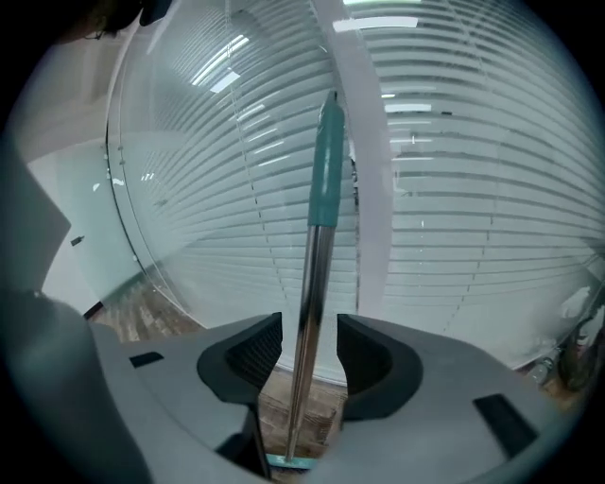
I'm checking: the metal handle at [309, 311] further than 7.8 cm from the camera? yes
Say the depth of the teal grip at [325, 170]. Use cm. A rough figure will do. About 10 cm from the camera.
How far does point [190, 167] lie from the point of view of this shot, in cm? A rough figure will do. I'd estimate 23 cm.
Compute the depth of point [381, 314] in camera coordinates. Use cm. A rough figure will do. Somewhere near 20 cm.
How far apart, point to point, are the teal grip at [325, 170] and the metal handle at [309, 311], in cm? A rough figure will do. Around 11 cm, point to point.
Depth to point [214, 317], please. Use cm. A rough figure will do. About 53 cm.
